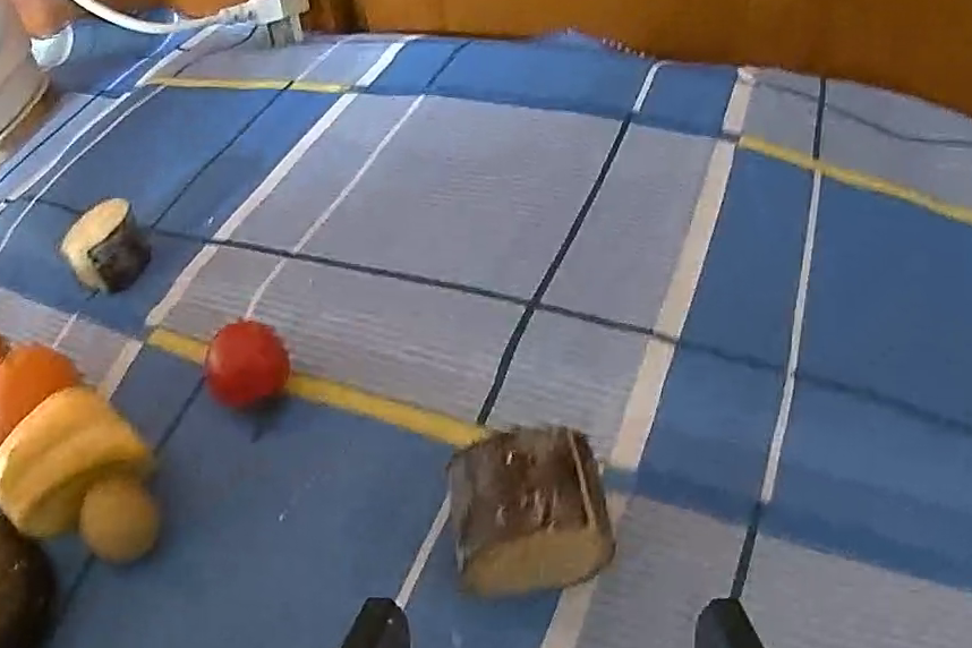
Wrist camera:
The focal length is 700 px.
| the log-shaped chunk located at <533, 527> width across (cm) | 3.4 |
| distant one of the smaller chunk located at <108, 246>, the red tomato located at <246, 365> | smaller chunk |
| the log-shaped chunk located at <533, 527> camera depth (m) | 0.141 |
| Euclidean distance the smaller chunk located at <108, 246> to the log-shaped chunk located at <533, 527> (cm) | 19.7 |
